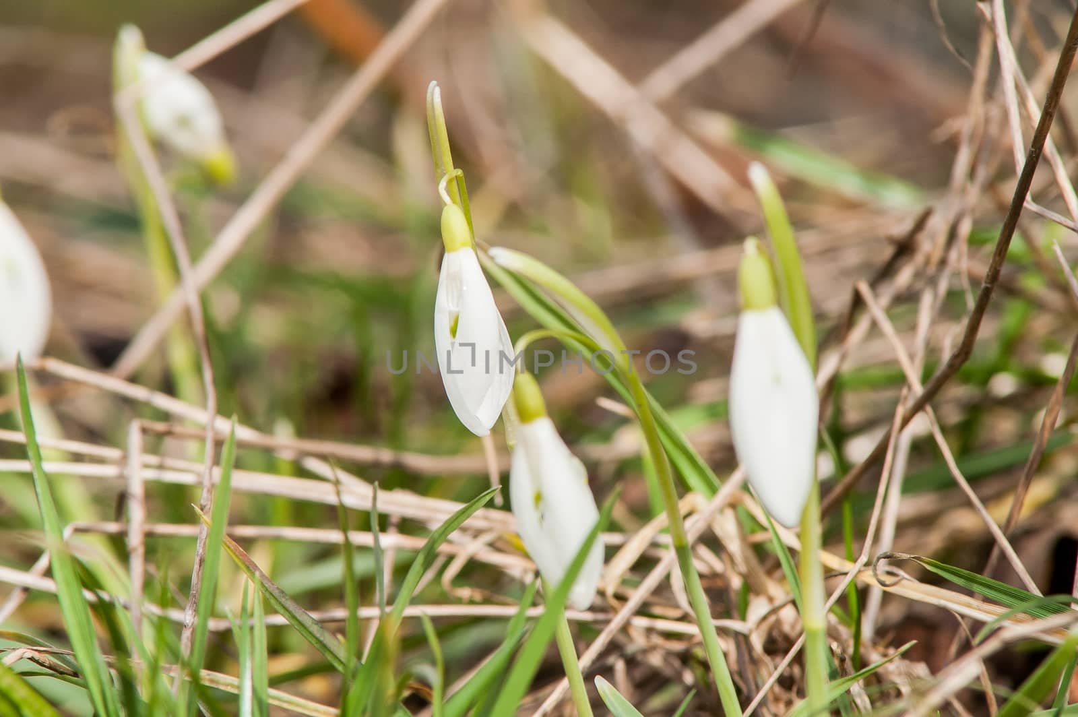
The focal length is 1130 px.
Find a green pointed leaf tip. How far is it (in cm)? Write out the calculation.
Position in the image: (787, 261)
Opposite edges: (757, 162), (815, 366)
Apparent size = sqrt((815 - 757)^2 + (366 - 162)^2) = 212 px
Actual size: about 1.9 cm
Distance from the camera = focal length * actual size / apparent size = 1130 * 1.9 / 212 = 10.1 cm
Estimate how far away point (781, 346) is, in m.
0.098
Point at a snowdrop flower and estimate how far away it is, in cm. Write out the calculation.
Position in the image: (771, 398)
Opposite edges: (752, 240), (790, 527)
Apparent size = sqrt((790 - 752)^2 + (527 - 240)^2) = 290 px
Actual size: about 2.5 cm
Distance from the camera = focal length * actual size / apparent size = 1130 * 2.5 / 290 = 9.7 cm
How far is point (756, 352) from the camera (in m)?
0.098
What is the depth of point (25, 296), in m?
0.150
